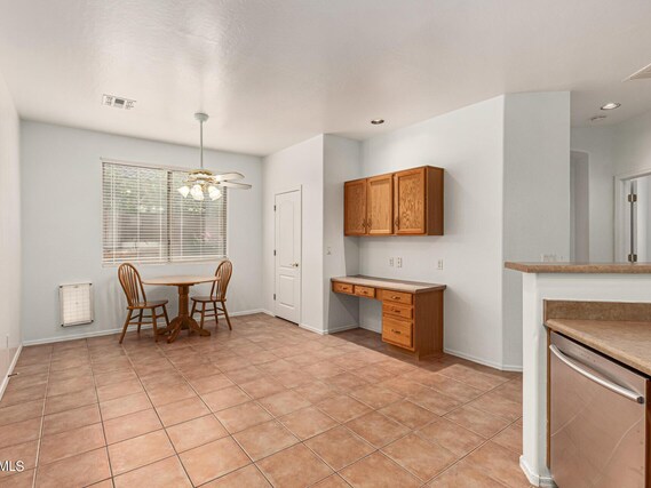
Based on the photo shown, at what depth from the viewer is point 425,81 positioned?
3.29 m

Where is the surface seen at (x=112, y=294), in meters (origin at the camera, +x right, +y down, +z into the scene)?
(-2.99, 0.71, 4.76)

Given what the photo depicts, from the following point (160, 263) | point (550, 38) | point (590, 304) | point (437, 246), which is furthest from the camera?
point (160, 263)

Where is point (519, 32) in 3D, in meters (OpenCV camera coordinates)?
(1.37, -1.50, 2.53)

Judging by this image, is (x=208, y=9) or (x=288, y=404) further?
(x=288, y=404)

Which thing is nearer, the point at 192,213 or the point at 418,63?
the point at 418,63

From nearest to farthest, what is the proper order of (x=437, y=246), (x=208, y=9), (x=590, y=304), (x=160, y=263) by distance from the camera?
(x=590, y=304)
(x=208, y=9)
(x=437, y=246)
(x=160, y=263)

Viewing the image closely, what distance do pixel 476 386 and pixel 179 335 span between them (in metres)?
3.71

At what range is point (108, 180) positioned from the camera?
476 cm

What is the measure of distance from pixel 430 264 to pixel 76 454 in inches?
147

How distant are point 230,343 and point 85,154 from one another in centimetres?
319

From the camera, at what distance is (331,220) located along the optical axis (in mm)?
4970

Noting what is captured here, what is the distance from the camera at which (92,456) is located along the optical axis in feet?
6.79

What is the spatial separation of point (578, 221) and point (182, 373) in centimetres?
527

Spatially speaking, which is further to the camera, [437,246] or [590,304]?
[437,246]

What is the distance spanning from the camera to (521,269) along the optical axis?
1942 mm

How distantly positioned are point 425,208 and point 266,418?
2.69 meters

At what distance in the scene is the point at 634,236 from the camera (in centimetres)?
452

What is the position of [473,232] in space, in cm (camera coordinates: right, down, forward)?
(160, -12, 388)

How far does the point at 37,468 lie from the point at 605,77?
205 inches

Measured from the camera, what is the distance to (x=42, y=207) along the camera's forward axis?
426 cm

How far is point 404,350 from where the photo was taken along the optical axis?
13.1 ft
